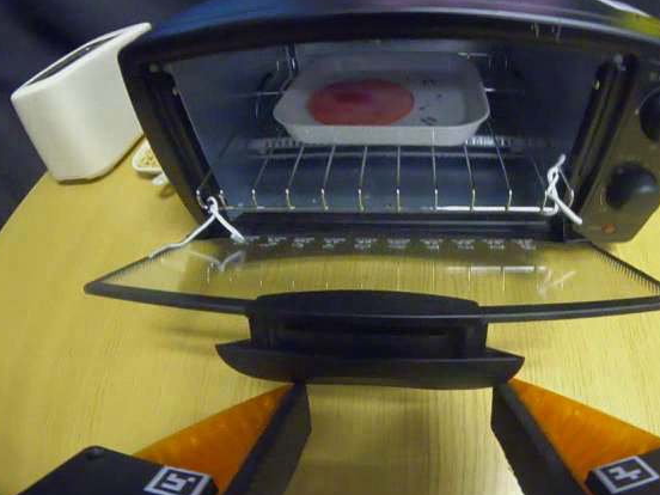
### What is the distance between the camera and the lowered oven door at (391, 274) (centimeters)?
26.1 centimetres

### What is the distance between the camera and the spot at pixel (610, 121) (centimeters)?
16.3 centimetres

### What is the distance between the camera and the spot at pixel (578, 452) (centimeters)?
7.6 centimetres

### What is the distance between the camera and the spot at pixel (511, 141) (centimeters)?
28.2 centimetres

### What is the distance between the camera and the spot at pixel (502, 129) (centimeters)?
29.3 centimetres

### What is the distance between the camera and the spot at pixel (529, 178) (centimeters)?
26.2 centimetres

### Need depth of the spot at pixel (612, 108) from the camera. In centimeters, please.
15.6 centimetres

